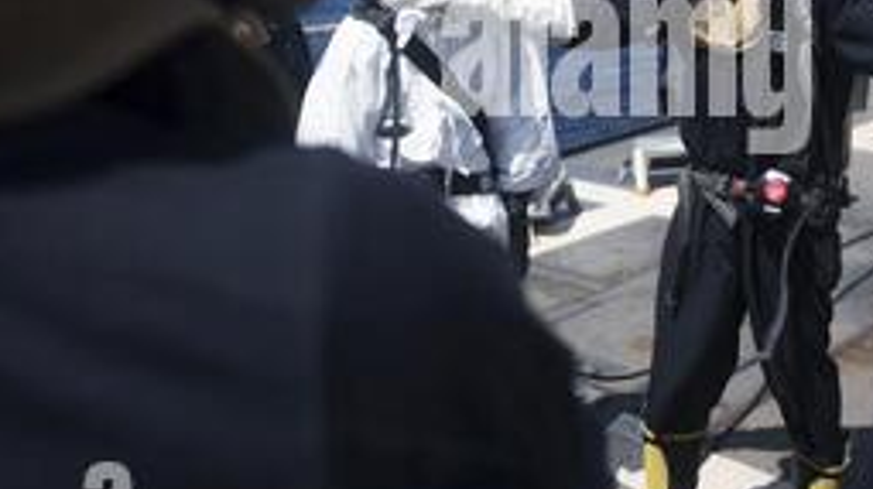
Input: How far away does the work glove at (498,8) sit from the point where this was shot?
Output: Estimated at 2916mm.
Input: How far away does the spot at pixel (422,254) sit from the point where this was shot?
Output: Estimated at 1230mm.
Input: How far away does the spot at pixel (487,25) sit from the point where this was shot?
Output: Estimated at 2948mm.
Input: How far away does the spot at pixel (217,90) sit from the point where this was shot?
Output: Estimated at 1259mm.
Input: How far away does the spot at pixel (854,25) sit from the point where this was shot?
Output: Estimated at 2708mm.
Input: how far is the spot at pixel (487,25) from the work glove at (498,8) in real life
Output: Best guess: 53mm.
